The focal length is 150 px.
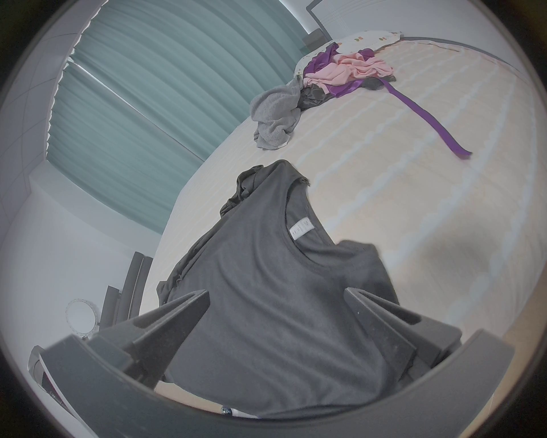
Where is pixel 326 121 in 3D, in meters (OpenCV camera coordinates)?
(0.124, -0.229, 0.295)

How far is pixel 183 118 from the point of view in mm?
1172

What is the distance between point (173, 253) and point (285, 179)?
1.886ft

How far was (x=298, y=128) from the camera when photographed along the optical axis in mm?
359

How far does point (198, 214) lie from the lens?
1.738 feet

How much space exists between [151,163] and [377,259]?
7.012ft

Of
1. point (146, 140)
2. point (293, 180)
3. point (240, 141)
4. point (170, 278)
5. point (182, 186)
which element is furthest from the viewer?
point (182, 186)

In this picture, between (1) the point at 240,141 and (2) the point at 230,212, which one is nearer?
(2) the point at 230,212

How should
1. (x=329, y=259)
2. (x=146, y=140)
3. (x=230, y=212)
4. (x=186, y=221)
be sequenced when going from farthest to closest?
1. (x=146, y=140)
2. (x=186, y=221)
3. (x=230, y=212)
4. (x=329, y=259)

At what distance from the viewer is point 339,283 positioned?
13.7cm

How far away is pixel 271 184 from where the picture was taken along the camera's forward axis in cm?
28.3

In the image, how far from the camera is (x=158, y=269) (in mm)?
627

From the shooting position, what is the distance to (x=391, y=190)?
0.465 feet

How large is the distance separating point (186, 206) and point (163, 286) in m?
0.519

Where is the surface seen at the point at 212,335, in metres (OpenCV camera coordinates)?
(-0.104, 0.199, 0.204)

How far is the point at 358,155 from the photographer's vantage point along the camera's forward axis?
19.5 cm

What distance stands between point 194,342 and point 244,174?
14.73 inches

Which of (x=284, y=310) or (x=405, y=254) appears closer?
(x=405, y=254)

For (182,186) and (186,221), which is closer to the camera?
(186,221)

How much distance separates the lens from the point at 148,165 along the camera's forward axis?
1.404 metres

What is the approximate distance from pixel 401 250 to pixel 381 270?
0.028 m

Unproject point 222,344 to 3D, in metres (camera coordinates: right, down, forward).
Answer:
(-0.081, 0.198, 0.184)

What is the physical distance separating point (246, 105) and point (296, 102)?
3.951ft
